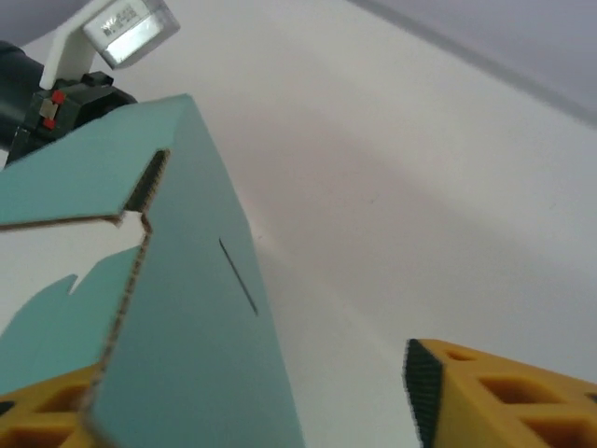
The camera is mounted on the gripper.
**Looking at this photo, what's the depth of the point at 513,368?**
7.4 cm

**From this vantage point, how far off is the point at 444,35?**
48.6 cm

**For this image, is the camera closer to the point at 284,229 or not, when compared with the point at 532,68?**
yep

**Tell me if the point at 63,236 is beyond 20 cm from the camera.**
yep

**From the camera's point of view, which is nearer: the point at 289,19 or the point at 546,206?**
the point at 546,206

**distance from the point at 513,368 to the point at 284,229?**
29.3 cm

